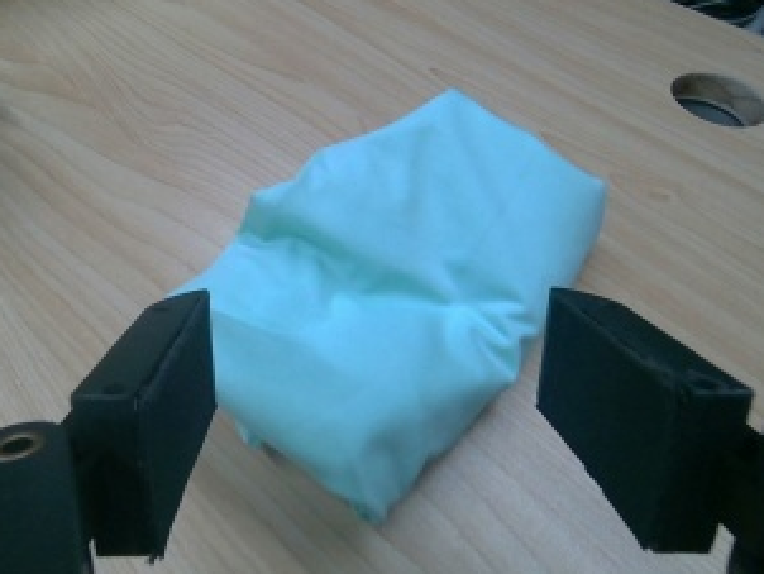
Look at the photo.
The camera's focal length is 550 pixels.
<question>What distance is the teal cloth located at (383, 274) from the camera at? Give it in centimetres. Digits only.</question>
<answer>18.7</answer>
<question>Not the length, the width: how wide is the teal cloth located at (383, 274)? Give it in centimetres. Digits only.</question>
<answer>10.0</answer>
